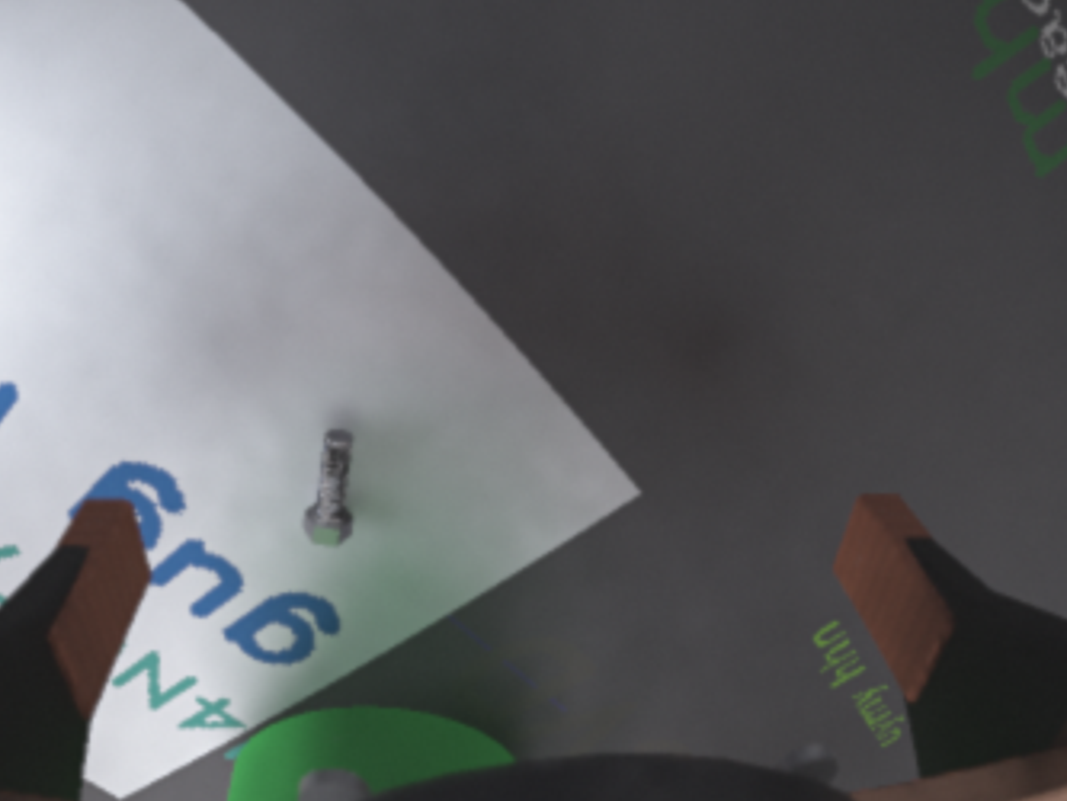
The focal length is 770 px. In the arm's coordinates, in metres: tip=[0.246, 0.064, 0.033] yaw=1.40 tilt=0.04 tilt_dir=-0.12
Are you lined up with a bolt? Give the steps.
Bolt: at (331, 495)
Spot straight below the gripper: (494, 440)
Gap right in the picture ≈ -0.027 m
Gap up in the picture ≈ -0.007 m
Picture right, in the arm's axes = (cos(yaw), sin(yaw)) = (cos(1.40), sin(1.40)) = (0.170, 0.985)
Picture up, in the arm's axes = (-sin(yaw), cos(yaw)) = (-0.985, 0.170)
Move = gap right × picture right + gap up × picture up = -0.027 × (0.170, 0.985) + (-0.007) × (-0.985, 0.170) = (0.002, -0.028) m
New position = tip + move = (0.246, 0.064) + (0.002, -0.028) = (0.248, 0.036) m
Length of the move = √(0.002² + (-0.028)²) = 0.028 m
Lined up (within 0.02 m)? 0.028 ≥ 0.02, so no
